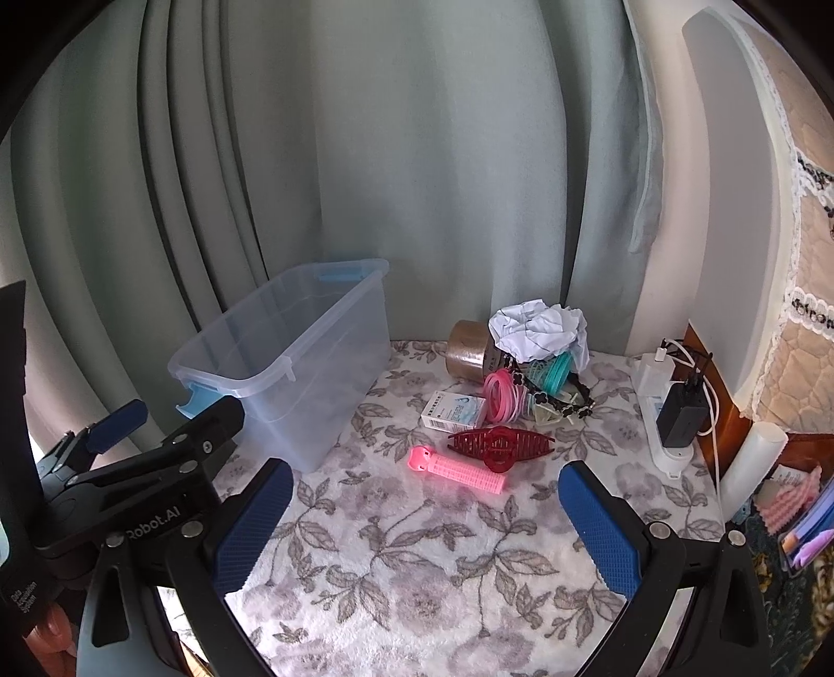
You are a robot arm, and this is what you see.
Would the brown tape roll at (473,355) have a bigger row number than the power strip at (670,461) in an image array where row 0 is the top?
No.
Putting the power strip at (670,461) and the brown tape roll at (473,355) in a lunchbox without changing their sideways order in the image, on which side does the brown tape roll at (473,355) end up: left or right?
Left.
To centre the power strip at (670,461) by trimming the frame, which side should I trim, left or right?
Left.
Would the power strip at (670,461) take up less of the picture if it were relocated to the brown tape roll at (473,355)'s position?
Yes.
